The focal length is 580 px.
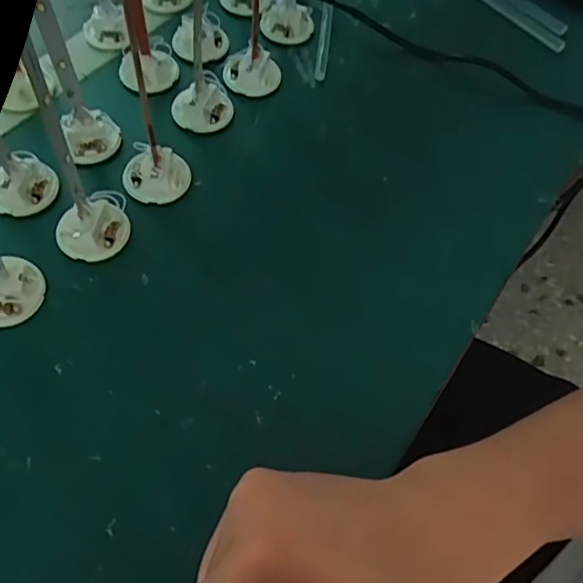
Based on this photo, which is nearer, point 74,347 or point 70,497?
point 70,497

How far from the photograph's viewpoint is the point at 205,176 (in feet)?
1.170

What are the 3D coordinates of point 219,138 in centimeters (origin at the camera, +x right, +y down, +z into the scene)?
(-4.7, -9.9, 37.4)

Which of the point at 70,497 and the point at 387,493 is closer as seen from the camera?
the point at 387,493

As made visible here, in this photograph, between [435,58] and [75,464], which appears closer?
[75,464]

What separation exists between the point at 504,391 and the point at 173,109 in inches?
16.42

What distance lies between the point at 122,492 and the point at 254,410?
69 mm

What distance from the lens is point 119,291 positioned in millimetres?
306

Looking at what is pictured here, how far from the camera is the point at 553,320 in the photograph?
3.853 feet

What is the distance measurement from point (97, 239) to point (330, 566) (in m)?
0.213

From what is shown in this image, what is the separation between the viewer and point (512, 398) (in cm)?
58.0

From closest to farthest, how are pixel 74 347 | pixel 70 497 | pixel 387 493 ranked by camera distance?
pixel 387 493
pixel 70 497
pixel 74 347

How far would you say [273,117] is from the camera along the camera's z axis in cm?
39.0

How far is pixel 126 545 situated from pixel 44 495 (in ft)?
0.142

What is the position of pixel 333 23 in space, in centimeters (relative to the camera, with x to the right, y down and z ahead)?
(3.2, -20.4, 43.9)

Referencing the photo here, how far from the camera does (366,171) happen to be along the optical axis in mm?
360

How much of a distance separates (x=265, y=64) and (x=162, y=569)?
31.2cm

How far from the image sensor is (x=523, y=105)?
396mm

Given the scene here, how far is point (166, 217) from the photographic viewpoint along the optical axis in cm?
33.9

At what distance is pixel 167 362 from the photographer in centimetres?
28.7

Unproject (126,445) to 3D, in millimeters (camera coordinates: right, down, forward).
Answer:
(-76, 71, 266)

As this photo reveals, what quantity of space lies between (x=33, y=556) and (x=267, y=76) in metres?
0.312

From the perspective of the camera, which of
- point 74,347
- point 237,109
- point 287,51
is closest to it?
point 74,347
